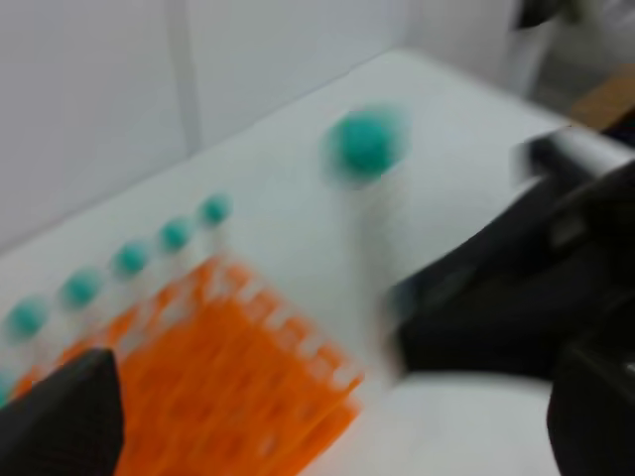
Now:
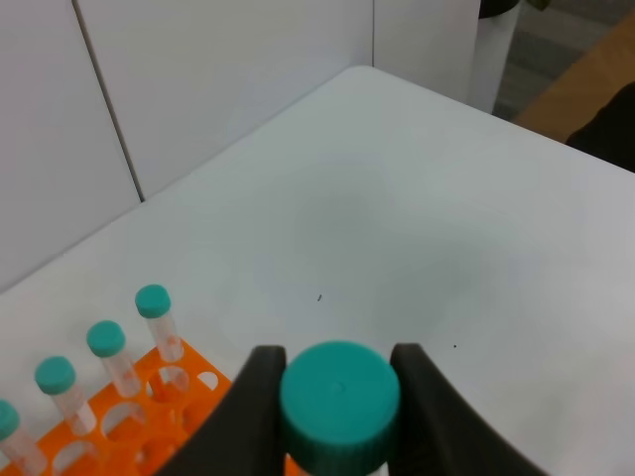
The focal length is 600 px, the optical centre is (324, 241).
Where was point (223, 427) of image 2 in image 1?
on the gripper
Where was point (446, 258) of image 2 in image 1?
[455, 234]
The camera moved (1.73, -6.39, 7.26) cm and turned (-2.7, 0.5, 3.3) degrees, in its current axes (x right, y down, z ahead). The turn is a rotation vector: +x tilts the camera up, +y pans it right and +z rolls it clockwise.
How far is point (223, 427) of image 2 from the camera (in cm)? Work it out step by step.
In image 1: it moves with the camera, so can't triangulate
Depth ≈ 9.0 cm
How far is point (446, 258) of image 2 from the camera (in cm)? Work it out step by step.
In image 1: (455, 234)
Lens distortion: small
Corrected for the turn = (455, 234) rotated by (2.7, -0.5, -3.3) degrees = (448, 198)
Parallax in y = 198 − 258 = -60 px
Pixels from centre = 198 − 241 = -43 px
Depth = (focal length × move down − pixels from centre × move ahead) ÷ parallax = (600 × (-6.39) − (-43) × 7.26) ÷ (-60) = (-3834 − (-312.18)) ÷ (-60) = -3521.82 ÷ (-60) = 58.7 cm
